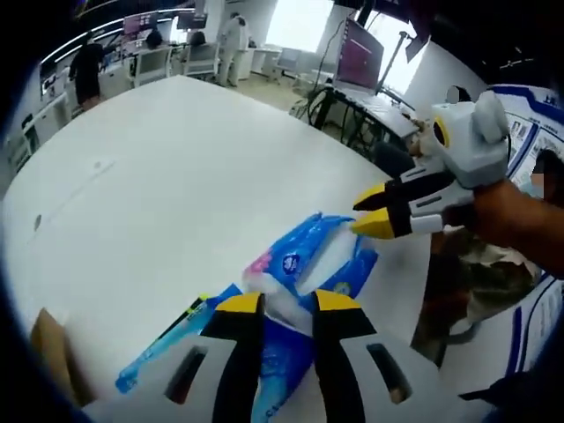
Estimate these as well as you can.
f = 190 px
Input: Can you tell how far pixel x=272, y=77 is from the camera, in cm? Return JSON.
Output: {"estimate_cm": 353.3}
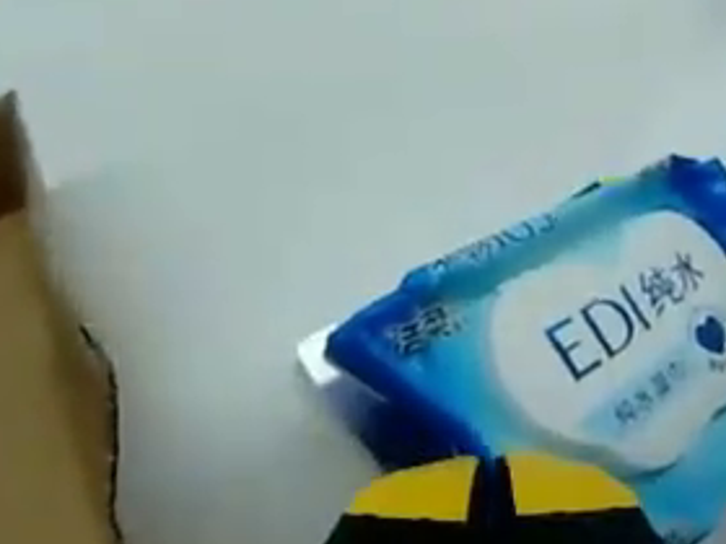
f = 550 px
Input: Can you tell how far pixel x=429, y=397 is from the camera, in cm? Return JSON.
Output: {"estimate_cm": 13.6}
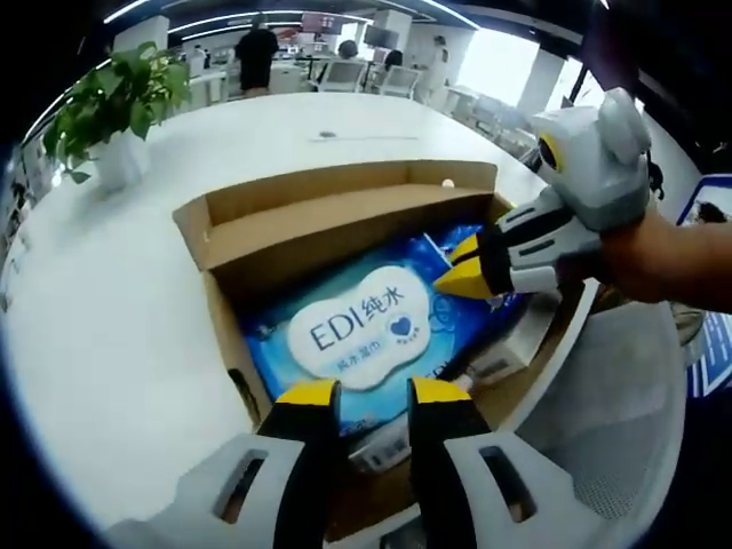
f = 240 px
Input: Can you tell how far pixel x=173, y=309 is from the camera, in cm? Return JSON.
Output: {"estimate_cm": 17.6}
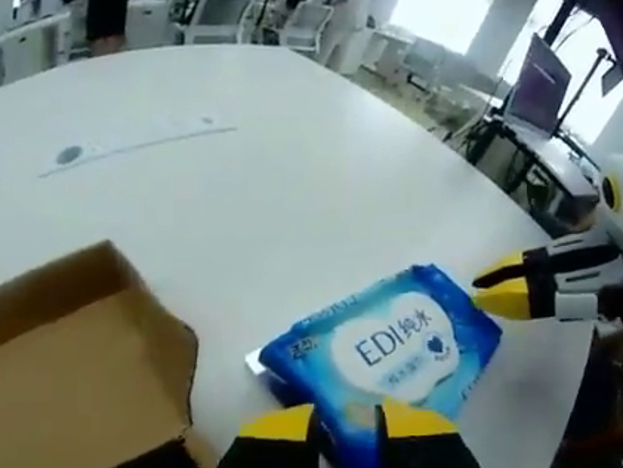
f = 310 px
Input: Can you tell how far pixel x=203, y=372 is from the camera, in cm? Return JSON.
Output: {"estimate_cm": 18.9}
